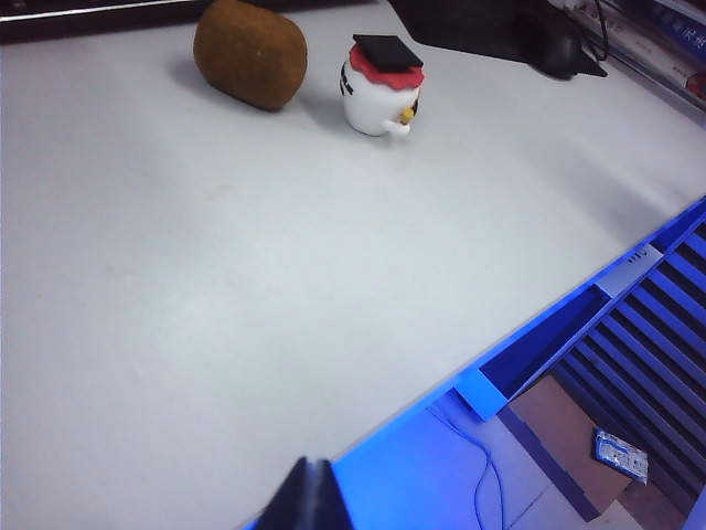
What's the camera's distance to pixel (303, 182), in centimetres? Approximately 29.6 cm.
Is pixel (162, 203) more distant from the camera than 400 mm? No
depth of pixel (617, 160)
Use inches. Roughly 17.2 in from the viewpoint.
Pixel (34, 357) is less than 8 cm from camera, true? No
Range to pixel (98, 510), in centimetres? Its depth is about 16.0 cm.
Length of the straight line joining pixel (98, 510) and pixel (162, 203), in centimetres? Roughly 14.5 cm in a straight line.
